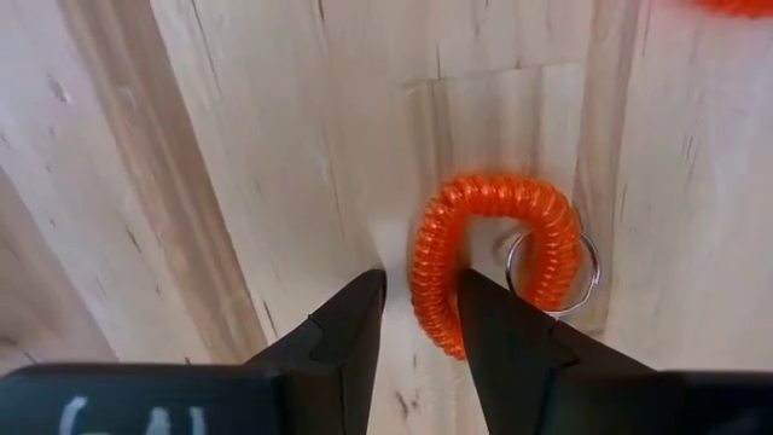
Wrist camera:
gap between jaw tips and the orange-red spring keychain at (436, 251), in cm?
3.4
